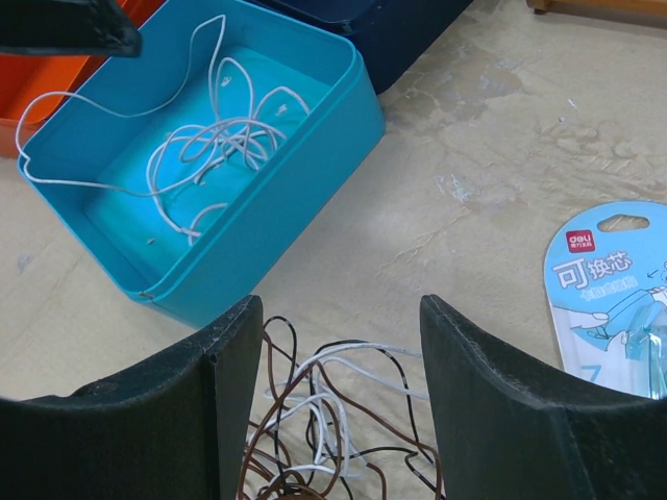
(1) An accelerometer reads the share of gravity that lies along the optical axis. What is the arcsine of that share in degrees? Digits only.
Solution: 58
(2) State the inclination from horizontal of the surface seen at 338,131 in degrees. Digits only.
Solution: 89
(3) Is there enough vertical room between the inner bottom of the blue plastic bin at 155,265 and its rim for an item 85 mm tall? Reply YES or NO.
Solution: NO
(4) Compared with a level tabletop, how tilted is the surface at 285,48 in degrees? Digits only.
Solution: 86
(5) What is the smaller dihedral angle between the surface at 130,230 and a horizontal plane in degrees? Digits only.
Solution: 1
